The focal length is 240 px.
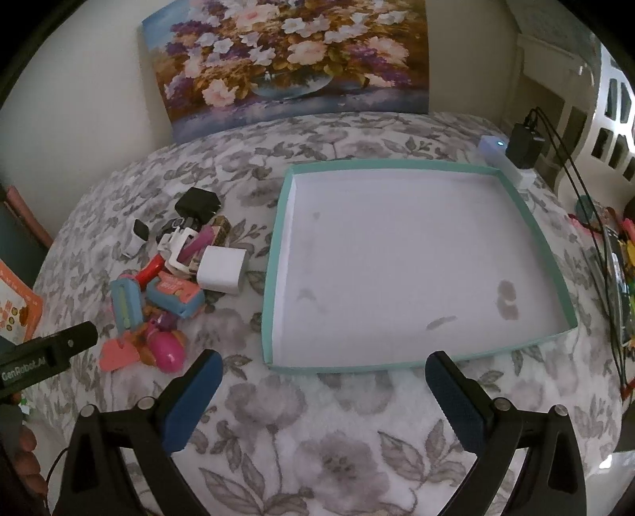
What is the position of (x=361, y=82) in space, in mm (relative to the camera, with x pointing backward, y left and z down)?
(-360, -77, -386)

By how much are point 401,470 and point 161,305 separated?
0.25m

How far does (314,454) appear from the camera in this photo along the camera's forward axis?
0.15 metres

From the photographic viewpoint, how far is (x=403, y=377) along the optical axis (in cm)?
17.1

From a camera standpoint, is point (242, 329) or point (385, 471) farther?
point (242, 329)

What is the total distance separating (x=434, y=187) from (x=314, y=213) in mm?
155

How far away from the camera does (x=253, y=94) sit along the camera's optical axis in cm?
38.4

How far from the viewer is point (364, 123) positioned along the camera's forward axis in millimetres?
377

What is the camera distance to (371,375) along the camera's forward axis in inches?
6.88

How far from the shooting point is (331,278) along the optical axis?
21.9 cm

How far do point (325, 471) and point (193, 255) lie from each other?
0.24 metres

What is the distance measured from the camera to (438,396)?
0.09 metres

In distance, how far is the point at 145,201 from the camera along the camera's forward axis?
1.145 ft

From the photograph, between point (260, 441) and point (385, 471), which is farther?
point (260, 441)

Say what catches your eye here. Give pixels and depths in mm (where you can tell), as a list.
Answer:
- black plug (516,155)
- flower painting (294,68)
- teal-rimmed white tray (274,254): 211 mm

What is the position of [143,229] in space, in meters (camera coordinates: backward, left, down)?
(-0.286, 0.264, -0.074)

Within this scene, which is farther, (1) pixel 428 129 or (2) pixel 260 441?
(1) pixel 428 129

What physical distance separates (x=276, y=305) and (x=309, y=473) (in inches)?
5.56
